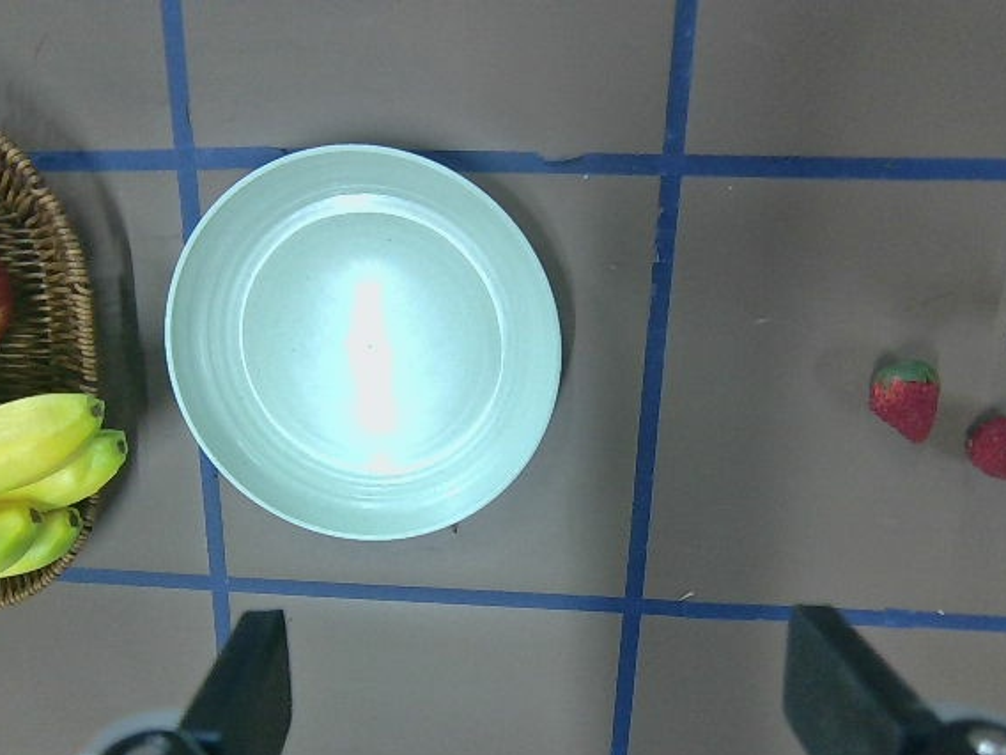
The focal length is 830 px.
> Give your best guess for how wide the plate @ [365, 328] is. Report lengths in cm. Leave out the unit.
19.5
